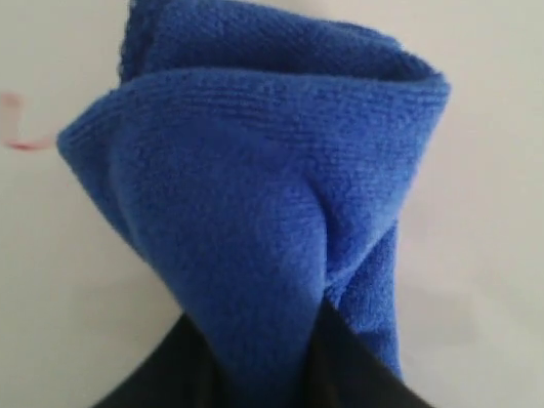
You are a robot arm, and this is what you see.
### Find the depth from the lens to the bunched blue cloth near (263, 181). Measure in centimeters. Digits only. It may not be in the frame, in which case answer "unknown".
8.9

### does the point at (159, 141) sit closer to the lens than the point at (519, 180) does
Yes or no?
yes

